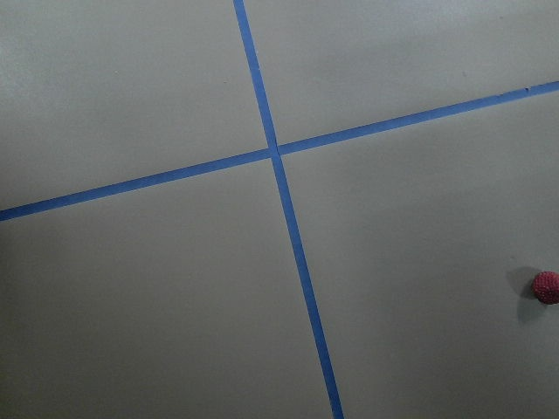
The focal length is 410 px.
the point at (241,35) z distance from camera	16.0 in
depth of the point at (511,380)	15.8 in
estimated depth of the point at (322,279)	15.7 in
